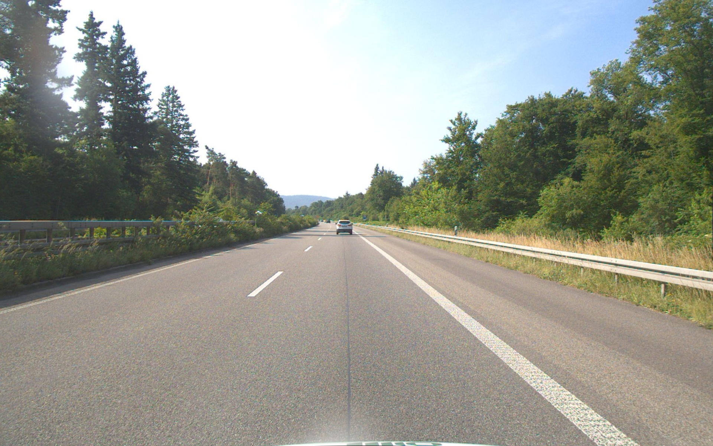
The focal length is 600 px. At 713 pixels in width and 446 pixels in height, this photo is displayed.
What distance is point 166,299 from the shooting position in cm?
1186

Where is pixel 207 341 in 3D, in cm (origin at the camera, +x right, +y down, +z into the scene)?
(-200, 150, 776)

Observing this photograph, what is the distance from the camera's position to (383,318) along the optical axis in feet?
31.8

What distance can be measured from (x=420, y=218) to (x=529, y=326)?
5620 cm

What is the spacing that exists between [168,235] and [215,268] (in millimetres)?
5620

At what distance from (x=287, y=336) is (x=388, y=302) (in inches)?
148

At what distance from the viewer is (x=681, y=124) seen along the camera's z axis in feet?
142

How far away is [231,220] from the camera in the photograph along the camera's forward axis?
4064cm

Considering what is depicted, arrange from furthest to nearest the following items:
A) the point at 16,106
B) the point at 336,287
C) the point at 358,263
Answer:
the point at 16,106, the point at 358,263, the point at 336,287

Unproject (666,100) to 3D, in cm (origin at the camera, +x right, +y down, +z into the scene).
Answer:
(2309, -857, 4553)

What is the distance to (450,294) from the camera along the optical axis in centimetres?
1297

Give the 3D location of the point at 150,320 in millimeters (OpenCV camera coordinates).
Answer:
(-3305, 1492, 9337)

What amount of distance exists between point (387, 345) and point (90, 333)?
4.12m

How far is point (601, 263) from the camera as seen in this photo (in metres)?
14.7

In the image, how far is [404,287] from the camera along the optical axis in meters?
14.4

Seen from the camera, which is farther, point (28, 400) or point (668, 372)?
point (668, 372)

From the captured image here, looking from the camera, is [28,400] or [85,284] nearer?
[28,400]

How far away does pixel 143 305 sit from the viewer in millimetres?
10913

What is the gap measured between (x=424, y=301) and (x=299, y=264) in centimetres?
1021

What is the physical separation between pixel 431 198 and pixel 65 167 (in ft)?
138

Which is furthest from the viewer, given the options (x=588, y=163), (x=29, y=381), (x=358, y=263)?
(x=588, y=163)

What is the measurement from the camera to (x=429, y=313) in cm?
1022
